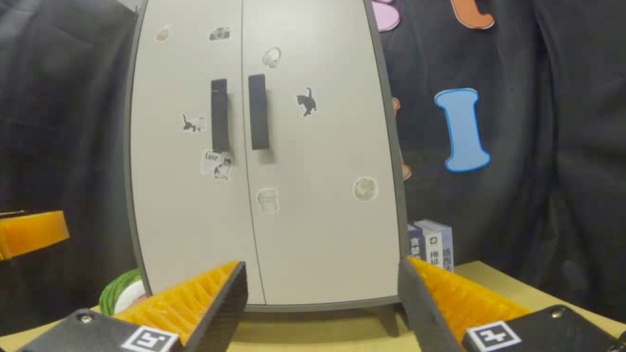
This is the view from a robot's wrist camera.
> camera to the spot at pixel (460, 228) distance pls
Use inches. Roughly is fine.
33 in.
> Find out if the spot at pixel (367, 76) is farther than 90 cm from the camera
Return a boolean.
False
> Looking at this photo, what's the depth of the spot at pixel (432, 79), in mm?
807 mm.
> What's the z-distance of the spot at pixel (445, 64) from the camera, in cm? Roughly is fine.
79 cm.
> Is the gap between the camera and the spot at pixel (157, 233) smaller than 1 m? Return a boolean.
True
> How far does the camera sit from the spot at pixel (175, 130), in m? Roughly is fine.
0.42 m.
